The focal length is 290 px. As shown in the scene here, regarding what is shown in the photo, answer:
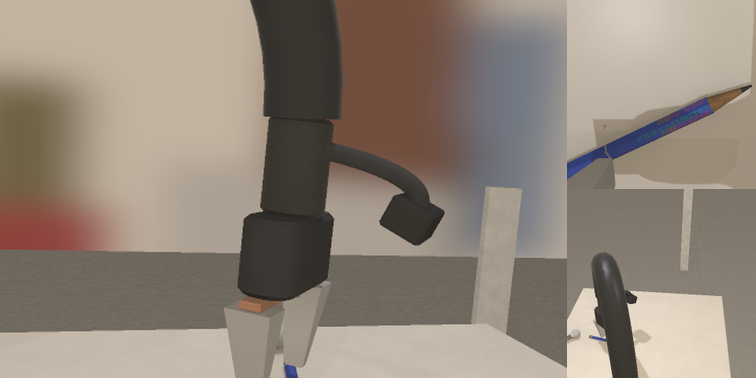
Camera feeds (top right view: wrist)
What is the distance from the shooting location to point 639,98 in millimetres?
164

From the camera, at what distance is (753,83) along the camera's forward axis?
15.7cm

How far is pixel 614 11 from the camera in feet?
0.490

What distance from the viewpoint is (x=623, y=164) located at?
0.180 m

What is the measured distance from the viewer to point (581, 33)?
154 millimetres

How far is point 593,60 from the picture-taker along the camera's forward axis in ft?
0.520

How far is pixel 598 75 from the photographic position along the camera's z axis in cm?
16.1

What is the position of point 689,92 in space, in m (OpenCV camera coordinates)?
(0.016, -0.001, 0.161)

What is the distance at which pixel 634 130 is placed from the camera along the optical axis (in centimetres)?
17.1

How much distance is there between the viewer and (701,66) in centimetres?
15.6

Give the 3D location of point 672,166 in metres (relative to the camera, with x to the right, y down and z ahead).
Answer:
(0.007, 0.045, 0.178)
